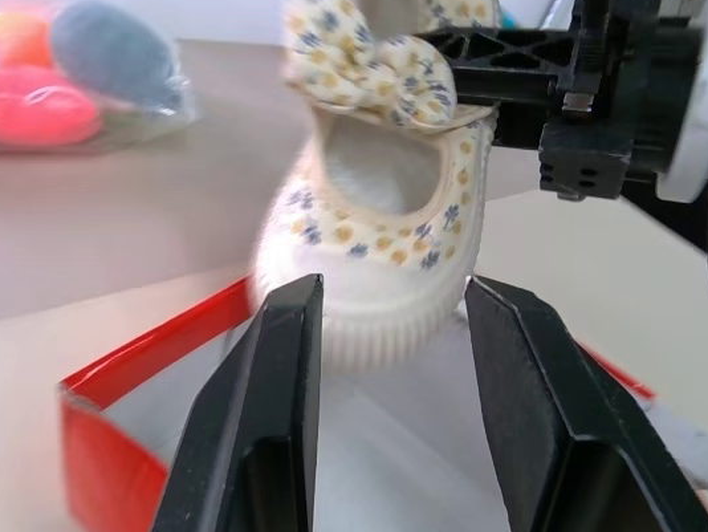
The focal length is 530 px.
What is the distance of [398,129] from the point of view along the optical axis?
0.164 metres

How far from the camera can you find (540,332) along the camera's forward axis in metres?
0.074

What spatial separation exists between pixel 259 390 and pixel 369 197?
0.125m

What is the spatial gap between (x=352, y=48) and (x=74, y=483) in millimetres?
167

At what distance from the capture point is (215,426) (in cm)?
6.3

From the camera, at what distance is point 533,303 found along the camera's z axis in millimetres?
82

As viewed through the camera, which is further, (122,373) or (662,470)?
(122,373)

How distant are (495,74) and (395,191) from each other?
0.049 metres

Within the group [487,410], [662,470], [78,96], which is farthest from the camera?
[78,96]

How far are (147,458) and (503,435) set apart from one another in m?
0.100

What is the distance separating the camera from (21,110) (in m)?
0.333

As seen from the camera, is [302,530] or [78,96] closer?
[302,530]

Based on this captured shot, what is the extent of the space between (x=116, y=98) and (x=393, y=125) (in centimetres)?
28.9

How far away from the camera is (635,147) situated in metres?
0.155

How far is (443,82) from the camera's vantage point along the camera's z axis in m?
0.158

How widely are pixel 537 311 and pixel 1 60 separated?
0.370 m

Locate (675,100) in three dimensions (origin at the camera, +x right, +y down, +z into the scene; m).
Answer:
(0.092, -0.047, 0.147)

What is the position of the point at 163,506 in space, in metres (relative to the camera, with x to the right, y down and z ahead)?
(-0.022, 0.028, 0.060)

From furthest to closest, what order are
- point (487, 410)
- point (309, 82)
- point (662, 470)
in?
point (309, 82)
point (487, 410)
point (662, 470)

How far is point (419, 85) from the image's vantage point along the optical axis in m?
0.156

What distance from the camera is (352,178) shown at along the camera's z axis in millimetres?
180

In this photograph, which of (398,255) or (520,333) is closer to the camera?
(520,333)

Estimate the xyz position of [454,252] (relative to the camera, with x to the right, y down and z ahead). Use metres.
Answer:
(0.033, -0.004, 0.173)
